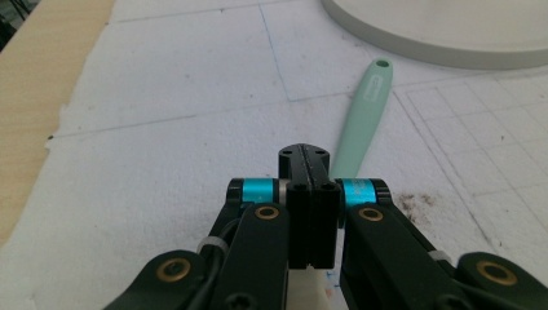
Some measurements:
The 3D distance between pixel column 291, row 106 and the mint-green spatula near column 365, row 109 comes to 4.2 cm.
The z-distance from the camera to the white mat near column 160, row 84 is 18.3 cm.
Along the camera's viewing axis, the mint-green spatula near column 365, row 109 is 15.5 cm out.
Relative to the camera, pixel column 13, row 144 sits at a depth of 15.7 cm.
